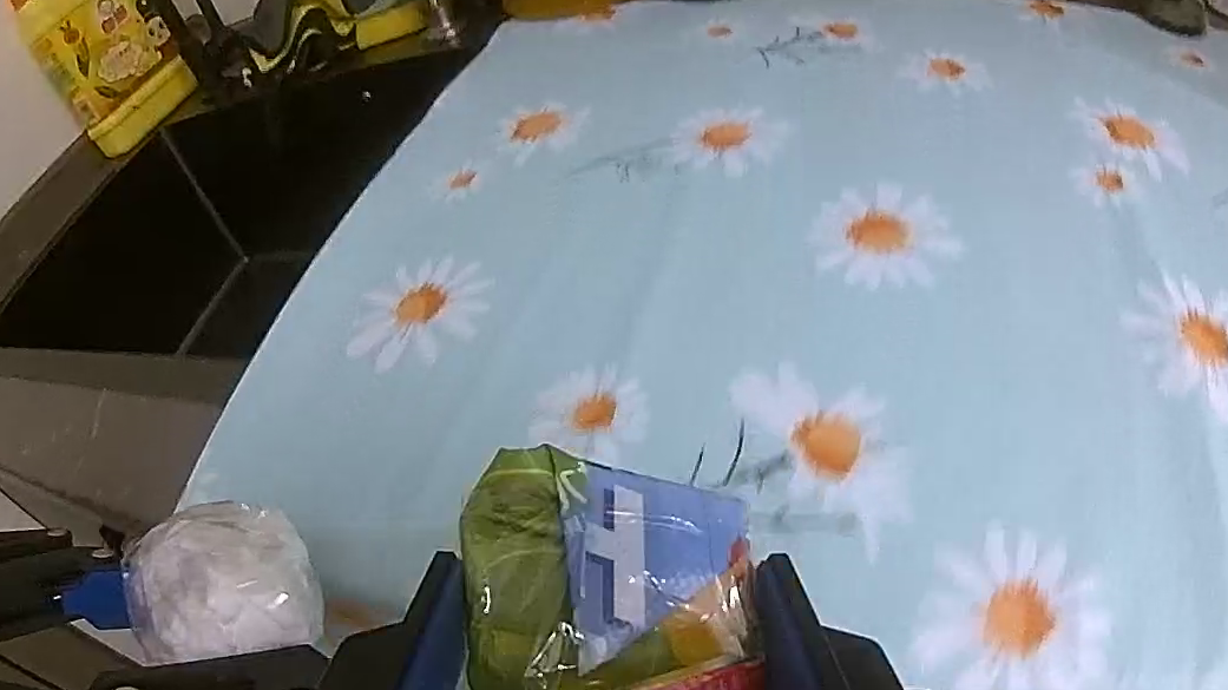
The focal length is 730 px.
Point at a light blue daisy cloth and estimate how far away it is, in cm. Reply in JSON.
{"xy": [1121, 369], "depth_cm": 19.2}
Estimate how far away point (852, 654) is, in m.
0.090
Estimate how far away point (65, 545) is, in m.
0.170
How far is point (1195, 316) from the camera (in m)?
0.194
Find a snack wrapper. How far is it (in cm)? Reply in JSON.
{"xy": [616, 674], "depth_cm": 10.0}
